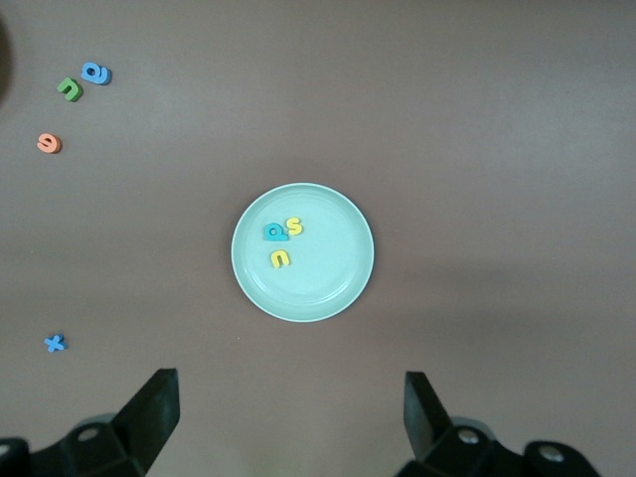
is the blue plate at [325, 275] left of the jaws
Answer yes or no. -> No.
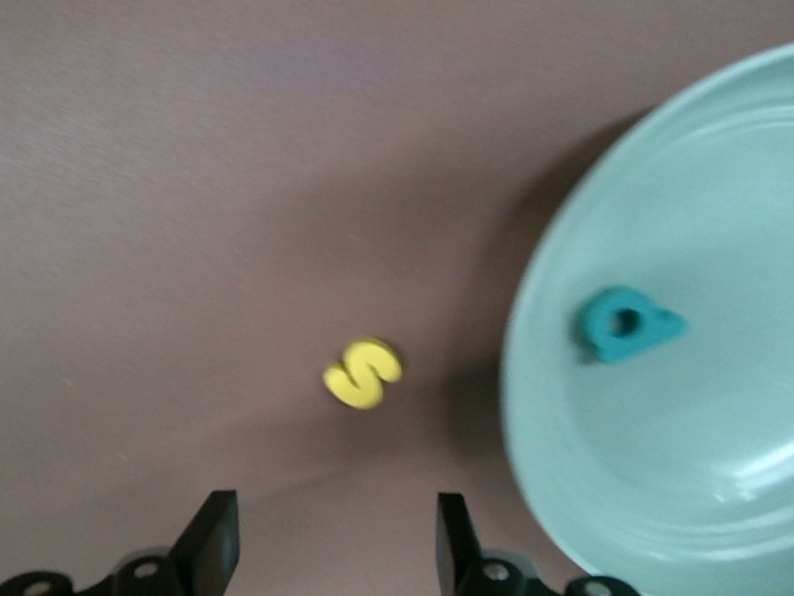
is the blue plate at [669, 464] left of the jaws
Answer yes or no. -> No.
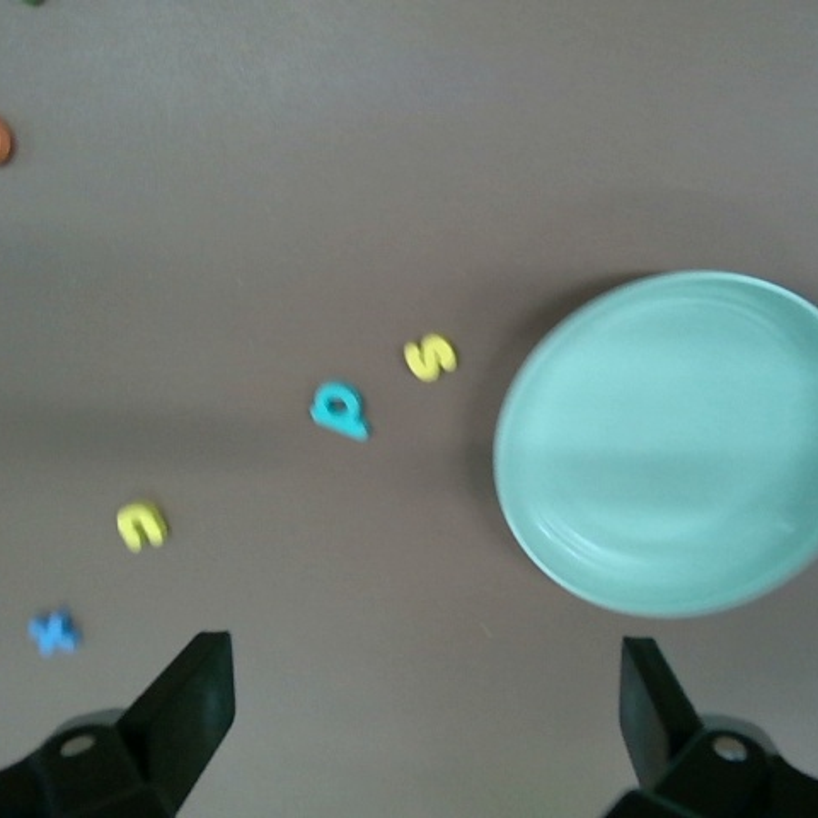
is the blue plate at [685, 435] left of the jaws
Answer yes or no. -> No.
